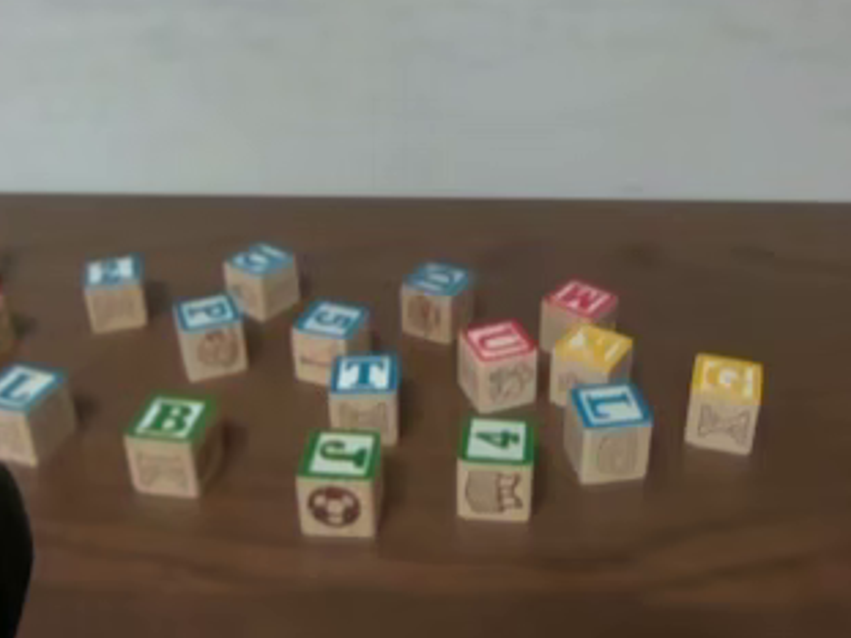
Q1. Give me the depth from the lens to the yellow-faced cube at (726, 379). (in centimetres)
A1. 40.2 centimetres

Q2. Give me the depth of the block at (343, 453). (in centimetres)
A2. 35.6 centimetres

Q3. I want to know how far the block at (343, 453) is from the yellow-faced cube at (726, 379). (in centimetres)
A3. 17.5 centimetres

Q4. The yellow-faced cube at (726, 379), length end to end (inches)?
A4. 1.7 inches

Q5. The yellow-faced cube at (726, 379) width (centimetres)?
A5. 2.9 centimetres

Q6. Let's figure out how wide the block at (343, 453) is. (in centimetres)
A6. 3.3 centimetres

